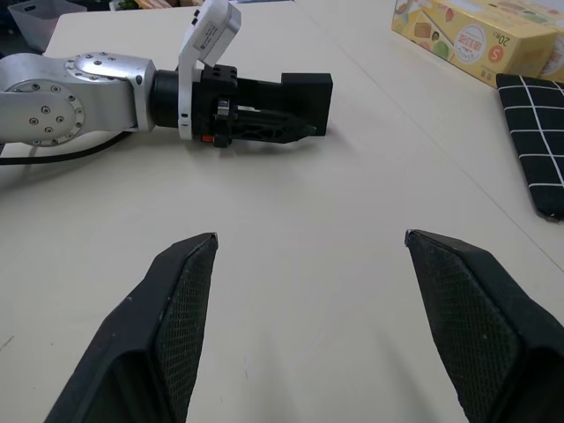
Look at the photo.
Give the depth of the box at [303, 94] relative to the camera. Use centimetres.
31.5 cm
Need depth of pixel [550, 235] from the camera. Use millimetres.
274 mm
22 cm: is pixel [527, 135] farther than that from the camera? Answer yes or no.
yes
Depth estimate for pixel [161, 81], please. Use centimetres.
29.6 cm
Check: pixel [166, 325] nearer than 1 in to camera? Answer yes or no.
no
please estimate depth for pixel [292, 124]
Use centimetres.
31.3 cm
